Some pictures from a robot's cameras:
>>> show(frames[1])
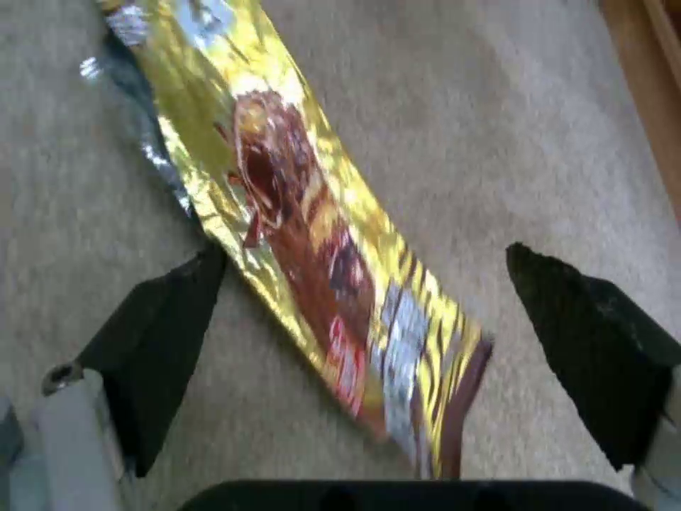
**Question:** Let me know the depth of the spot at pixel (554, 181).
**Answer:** about 31.0 cm

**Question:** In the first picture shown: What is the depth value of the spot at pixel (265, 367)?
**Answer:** about 12.9 cm

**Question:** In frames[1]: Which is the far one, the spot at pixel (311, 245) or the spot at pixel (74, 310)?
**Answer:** the spot at pixel (311, 245)

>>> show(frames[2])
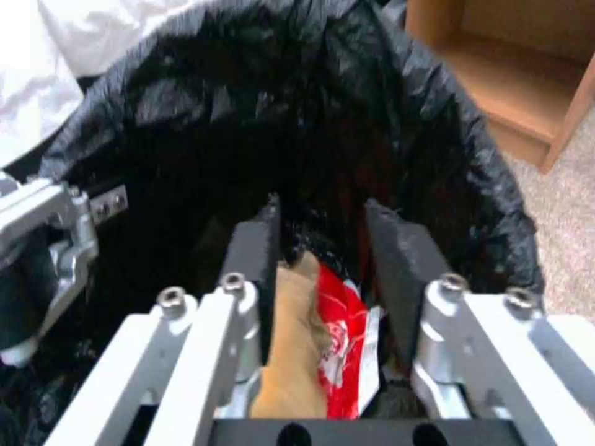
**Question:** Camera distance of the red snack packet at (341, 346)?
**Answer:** about 29.2 cm

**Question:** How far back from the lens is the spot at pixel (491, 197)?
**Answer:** about 13.8 cm

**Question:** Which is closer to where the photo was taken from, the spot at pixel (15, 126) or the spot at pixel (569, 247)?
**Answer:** the spot at pixel (15, 126)

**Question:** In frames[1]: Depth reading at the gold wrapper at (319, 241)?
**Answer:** about 15.2 cm

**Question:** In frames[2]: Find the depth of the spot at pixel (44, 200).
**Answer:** about 12.3 cm

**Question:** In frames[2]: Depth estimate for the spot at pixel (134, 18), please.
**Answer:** about 39.7 cm

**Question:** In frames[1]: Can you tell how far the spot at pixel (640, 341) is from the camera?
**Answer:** about 7.6 cm

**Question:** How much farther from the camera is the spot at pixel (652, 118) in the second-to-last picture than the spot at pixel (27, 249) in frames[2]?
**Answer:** 46.7 cm

